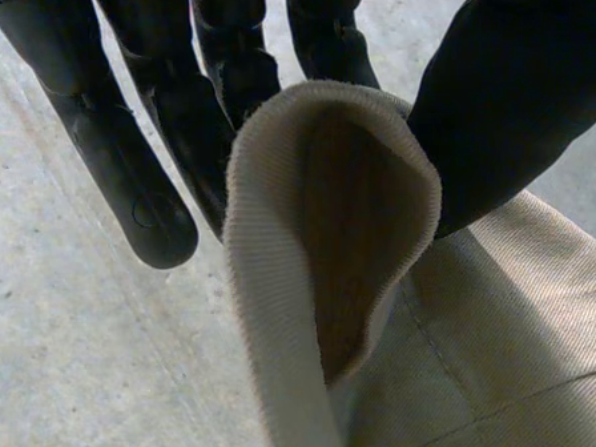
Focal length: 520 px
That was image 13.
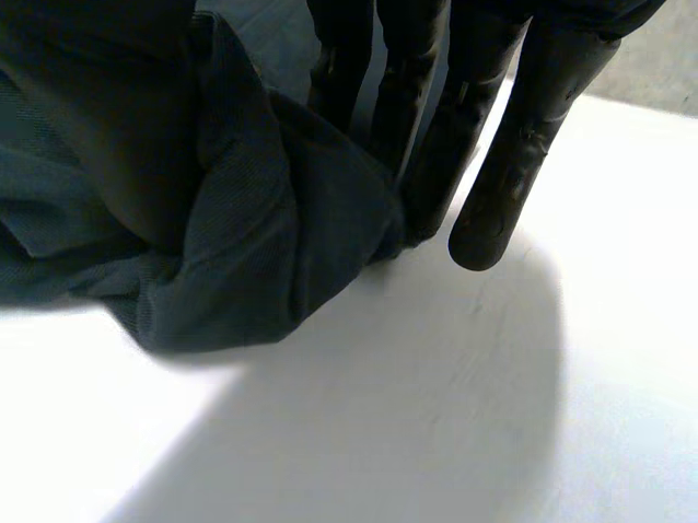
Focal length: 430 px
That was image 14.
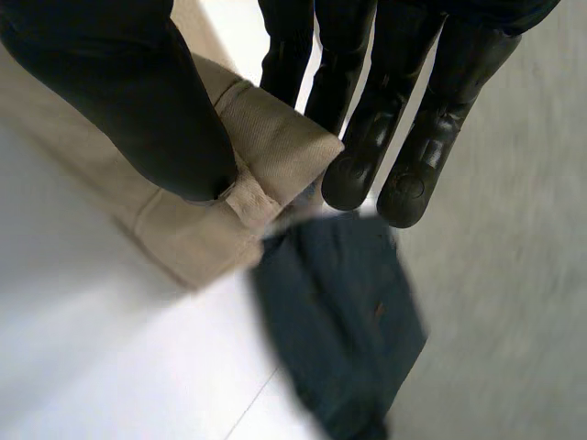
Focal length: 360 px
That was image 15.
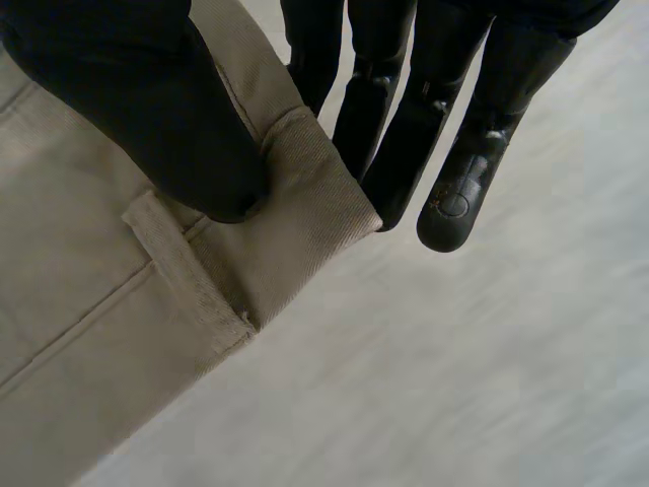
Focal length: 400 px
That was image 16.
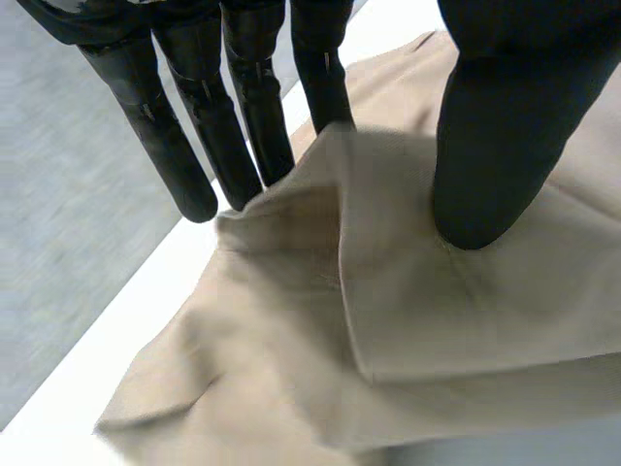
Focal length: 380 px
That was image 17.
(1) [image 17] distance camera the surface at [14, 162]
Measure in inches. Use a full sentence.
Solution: The estimated depth of the surface at [14, 162] from the camera is 20.1 inches.
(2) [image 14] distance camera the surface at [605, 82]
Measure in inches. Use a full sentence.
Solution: Measured from the camera, the surface at [605, 82] is 21.5 inches away.
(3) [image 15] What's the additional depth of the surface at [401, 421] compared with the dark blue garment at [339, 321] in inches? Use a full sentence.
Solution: How much farther the surface at [401, 421] is than the dark blue garment at [339, 321] from the camera: 19.7 inches.
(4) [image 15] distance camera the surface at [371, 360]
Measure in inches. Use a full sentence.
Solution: Judging by eye, the surface at [371, 360] is 13.3 inches from the camera.
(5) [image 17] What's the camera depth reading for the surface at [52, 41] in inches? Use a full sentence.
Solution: The surface at [52, 41] appears at a camera distance of 20.1 inches.
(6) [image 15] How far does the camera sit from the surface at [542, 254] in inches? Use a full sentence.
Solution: The surface at [542, 254] has a depth from the camera of 23.5 inches.
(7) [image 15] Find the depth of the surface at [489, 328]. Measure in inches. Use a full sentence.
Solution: Looking through the camera, the surface at [489, 328] is about 26.3 inches away.
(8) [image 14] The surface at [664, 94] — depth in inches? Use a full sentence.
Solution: Measured from the camera, the surface at [664, 94] is 20.7 inches away.
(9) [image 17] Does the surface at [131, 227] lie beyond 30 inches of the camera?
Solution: No
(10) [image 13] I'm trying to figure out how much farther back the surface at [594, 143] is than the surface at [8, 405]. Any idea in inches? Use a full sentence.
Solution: The camera's distance to the surface at [594, 143] is greater than its distance to the surface at [8, 405] by 23.5 inches.
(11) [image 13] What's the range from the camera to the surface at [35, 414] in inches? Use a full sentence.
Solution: In camera coordinates, the surface at [35, 414] has a depth of 25.3 inches.
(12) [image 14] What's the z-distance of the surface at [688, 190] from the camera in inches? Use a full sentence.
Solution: In camera coordinates, the surface at [688, 190] has a depth of 9.3 inches.
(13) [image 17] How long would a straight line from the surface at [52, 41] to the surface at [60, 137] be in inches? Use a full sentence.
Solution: The direct distance between the surface at [52, 41] and the surface at [60, 137] works out to 5.0 inches.
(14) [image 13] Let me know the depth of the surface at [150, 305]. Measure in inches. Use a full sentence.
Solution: Along the camera's viewing axis, the surface at [150, 305] is 28.9 inches out.
